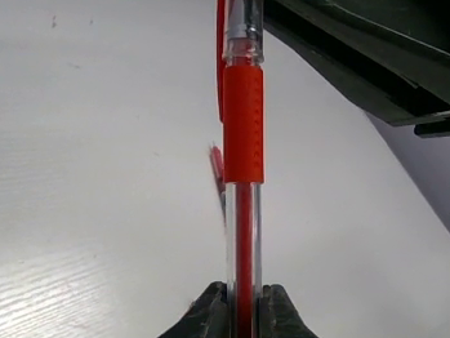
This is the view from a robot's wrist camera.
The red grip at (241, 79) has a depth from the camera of 12.3 centimetres.
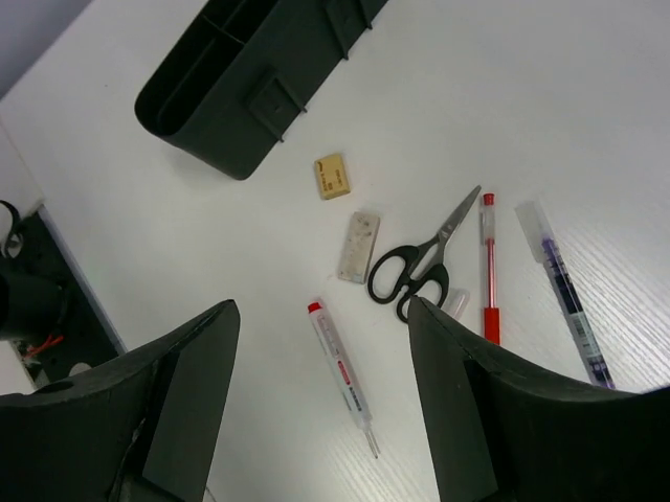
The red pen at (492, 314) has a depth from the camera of 28.7 centimetres.
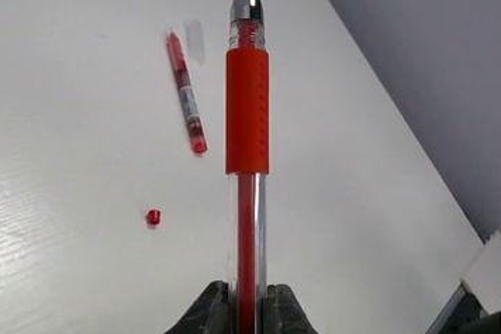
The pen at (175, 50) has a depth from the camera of 45.5 centimetres.
